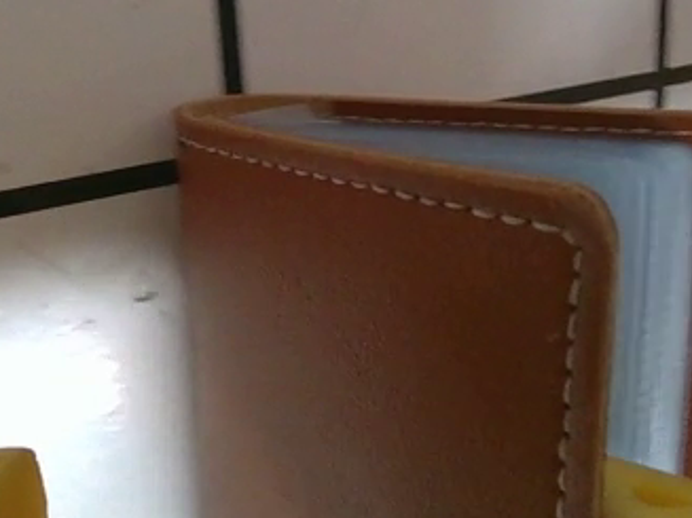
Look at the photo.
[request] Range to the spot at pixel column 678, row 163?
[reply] Somewhere near 10.1cm.
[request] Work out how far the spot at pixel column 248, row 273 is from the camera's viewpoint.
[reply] About 11.1cm.
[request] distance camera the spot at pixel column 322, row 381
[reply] 10.1cm, roughly.
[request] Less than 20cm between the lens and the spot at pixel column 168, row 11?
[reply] yes
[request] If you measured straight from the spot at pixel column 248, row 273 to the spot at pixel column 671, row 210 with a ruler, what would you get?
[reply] Roughly 5.3cm.
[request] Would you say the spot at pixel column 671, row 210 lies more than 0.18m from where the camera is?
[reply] no
